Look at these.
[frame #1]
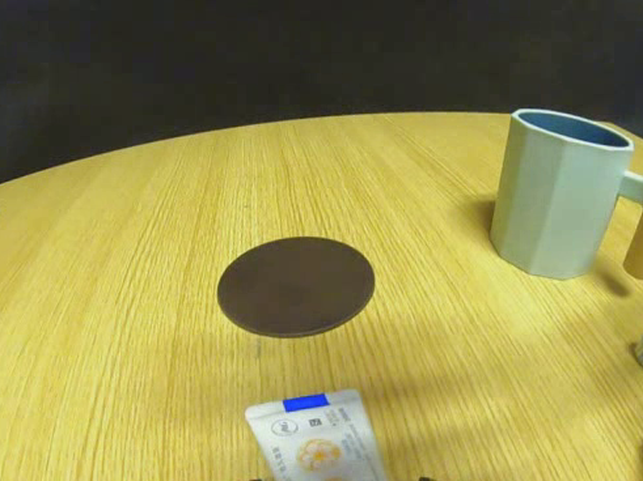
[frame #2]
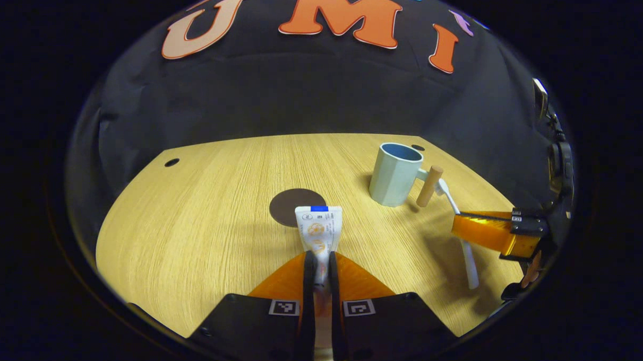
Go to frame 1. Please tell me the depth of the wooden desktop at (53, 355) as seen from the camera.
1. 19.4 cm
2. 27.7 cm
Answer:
1
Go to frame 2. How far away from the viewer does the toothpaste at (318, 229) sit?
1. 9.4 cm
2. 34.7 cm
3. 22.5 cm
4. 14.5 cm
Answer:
4
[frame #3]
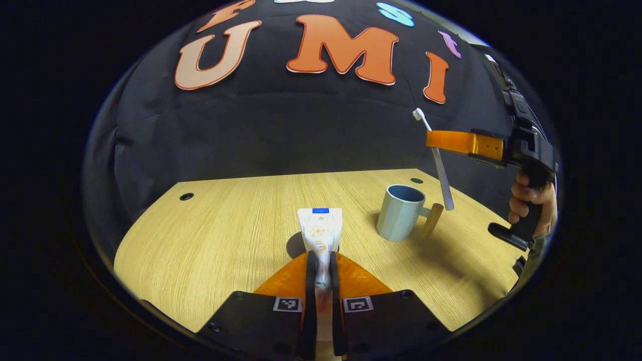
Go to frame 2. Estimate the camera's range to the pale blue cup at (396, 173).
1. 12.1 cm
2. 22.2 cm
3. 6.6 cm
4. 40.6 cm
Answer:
2
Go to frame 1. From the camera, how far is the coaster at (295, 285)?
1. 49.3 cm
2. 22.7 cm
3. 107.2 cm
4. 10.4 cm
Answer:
2
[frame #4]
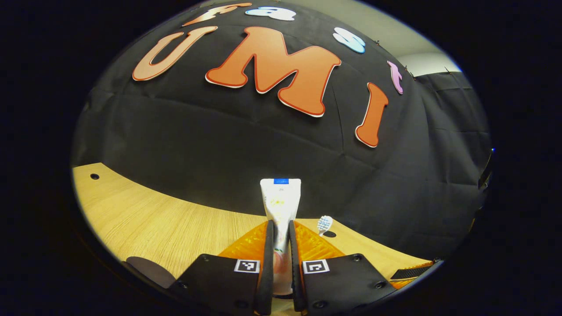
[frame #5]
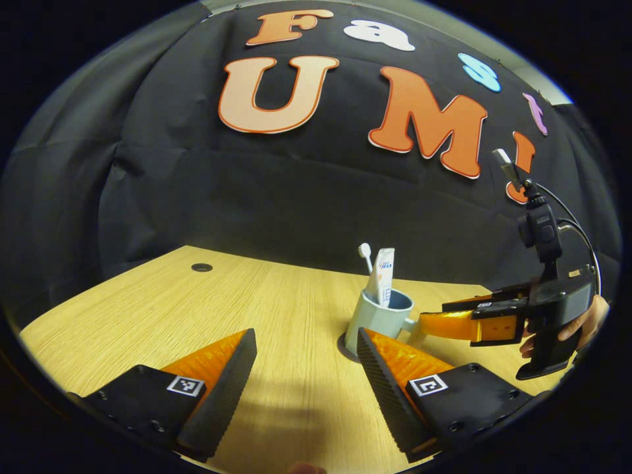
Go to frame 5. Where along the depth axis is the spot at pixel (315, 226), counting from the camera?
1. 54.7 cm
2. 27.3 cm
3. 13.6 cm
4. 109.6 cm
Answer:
1
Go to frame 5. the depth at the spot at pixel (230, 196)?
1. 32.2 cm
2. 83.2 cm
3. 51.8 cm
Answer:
3
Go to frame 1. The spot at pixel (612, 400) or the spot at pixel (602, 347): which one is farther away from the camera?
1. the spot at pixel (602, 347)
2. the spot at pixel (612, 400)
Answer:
1
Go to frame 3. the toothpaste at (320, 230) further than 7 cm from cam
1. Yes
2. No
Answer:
1
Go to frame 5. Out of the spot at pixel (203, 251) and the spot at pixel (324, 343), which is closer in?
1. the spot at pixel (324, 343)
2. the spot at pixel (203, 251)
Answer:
1
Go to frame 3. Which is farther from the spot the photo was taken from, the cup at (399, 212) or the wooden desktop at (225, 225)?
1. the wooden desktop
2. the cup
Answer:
1
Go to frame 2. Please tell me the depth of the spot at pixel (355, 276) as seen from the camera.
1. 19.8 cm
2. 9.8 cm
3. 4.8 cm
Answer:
2
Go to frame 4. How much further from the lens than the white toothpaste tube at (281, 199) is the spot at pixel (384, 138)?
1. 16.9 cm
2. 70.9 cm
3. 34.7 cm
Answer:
3
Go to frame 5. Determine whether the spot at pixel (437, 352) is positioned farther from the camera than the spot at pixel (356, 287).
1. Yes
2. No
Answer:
2
